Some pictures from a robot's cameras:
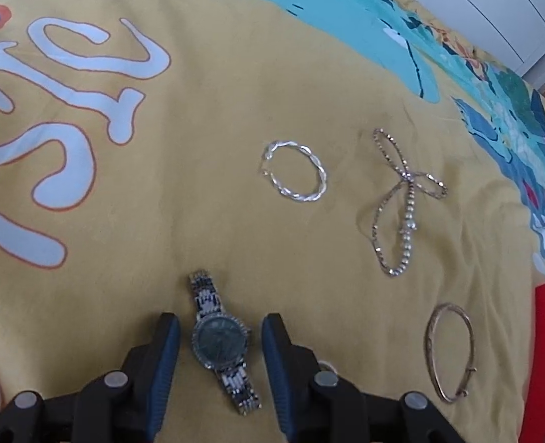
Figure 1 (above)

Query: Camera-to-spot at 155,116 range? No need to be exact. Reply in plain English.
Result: The spot at 155,116 appears at a camera distance of 141 millimeters.
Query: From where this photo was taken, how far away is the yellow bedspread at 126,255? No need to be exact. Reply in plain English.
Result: The yellow bedspread at 126,255 appears at a camera distance of 106 millimeters.
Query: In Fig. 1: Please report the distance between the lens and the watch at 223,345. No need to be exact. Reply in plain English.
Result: The image puts the watch at 223,345 at a depth of 108 millimeters.
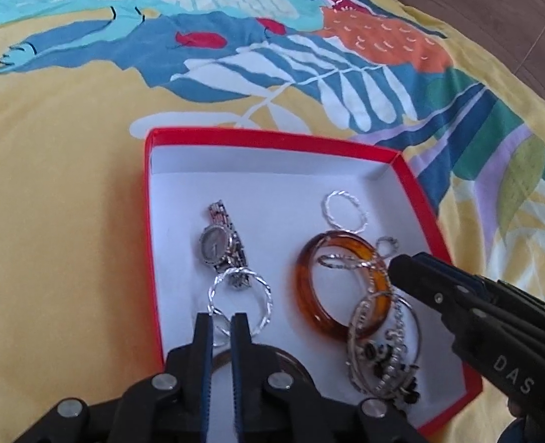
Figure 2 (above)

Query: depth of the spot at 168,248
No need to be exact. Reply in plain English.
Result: The spot at 168,248 lies at roughly 168 millimeters from the camera.
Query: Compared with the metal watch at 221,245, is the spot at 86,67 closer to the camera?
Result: no
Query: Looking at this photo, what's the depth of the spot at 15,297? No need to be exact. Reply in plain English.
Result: The spot at 15,297 appears at a camera distance of 116 millimeters.
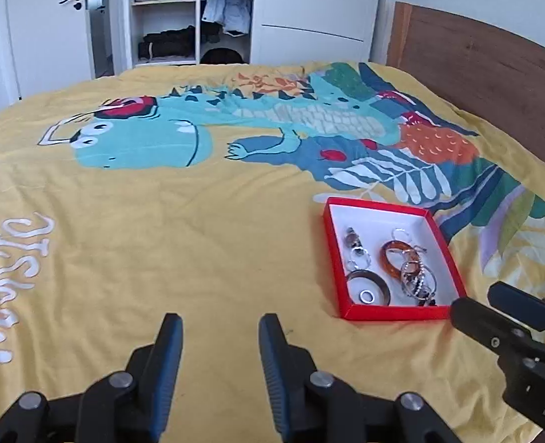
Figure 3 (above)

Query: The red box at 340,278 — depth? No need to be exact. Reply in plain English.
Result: The red box at 340,278 has a depth from the camera of 389 millimeters.
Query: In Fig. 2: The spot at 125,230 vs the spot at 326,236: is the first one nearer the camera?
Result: yes
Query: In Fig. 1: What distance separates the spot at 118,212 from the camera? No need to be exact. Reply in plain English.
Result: The spot at 118,212 sits 112 millimeters from the camera.
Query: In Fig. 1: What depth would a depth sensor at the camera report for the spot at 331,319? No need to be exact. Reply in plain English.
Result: The image puts the spot at 331,319 at a depth of 136 millimeters.
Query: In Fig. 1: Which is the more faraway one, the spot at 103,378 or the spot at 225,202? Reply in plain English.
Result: Of the pair the spot at 103,378 and the spot at 225,202, the one farther out is the spot at 225,202.
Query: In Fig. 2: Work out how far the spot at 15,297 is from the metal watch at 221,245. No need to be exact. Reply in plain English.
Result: The spot at 15,297 and the metal watch at 221,245 are 123 millimeters apart.
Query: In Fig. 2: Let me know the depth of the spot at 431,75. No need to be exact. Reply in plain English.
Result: In camera coordinates, the spot at 431,75 has a depth of 396 millimeters.
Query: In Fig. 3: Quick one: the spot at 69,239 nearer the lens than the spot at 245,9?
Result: yes
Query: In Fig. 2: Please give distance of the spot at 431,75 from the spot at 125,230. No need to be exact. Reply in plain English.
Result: distance from the spot at 431,75 to the spot at 125,230 is roughly 476 millimeters
